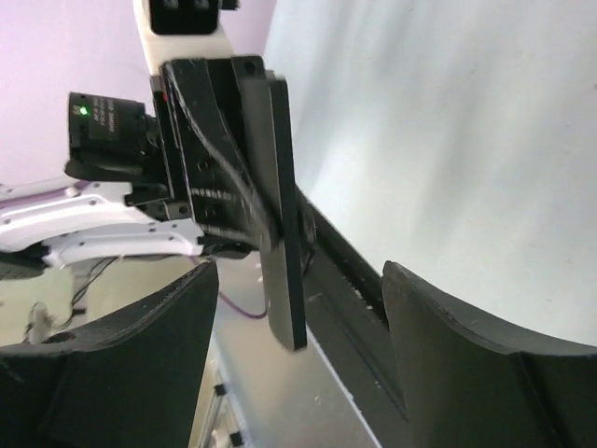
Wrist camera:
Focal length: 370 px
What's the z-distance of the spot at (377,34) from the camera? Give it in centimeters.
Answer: About 43.8 centimeters.
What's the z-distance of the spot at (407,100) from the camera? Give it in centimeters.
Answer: About 39.6 centimeters.
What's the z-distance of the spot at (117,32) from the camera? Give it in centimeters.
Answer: About 62.4 centimeters.
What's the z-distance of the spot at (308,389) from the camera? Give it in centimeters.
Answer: About 55.9 centimeters.
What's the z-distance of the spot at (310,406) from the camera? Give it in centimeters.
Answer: About 55.6 centimeters.
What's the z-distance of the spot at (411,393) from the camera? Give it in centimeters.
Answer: About 11.0 centimeters.
